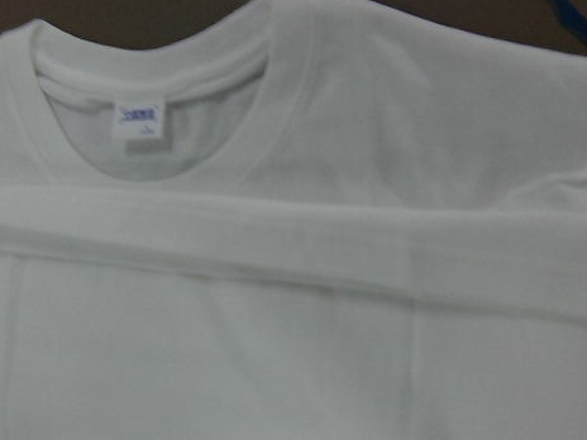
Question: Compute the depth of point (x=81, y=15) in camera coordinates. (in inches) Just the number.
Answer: 13.4

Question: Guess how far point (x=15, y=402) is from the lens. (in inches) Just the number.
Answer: 13.5

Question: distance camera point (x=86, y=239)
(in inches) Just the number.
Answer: 13.2

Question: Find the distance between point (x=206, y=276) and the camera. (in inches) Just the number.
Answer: 12.5

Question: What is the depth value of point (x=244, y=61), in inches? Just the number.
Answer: 12.5

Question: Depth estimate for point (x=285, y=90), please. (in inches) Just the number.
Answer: 12.2

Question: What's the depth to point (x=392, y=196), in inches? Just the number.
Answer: 11.7

